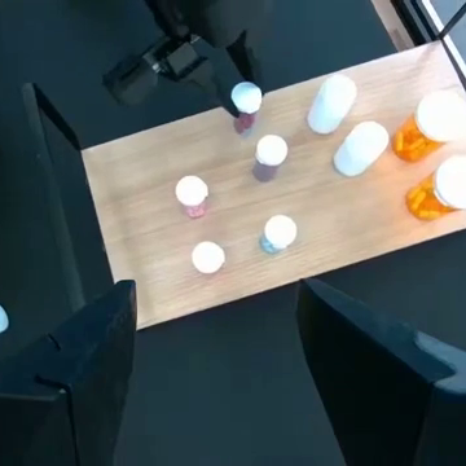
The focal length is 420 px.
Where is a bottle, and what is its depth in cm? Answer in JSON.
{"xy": [334, 101], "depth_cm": 37.7}
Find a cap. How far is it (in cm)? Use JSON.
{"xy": [464, 180], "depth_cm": 34.6}
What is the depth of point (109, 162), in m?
0.444
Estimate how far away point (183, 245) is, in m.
0.421
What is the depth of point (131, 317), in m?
0.094
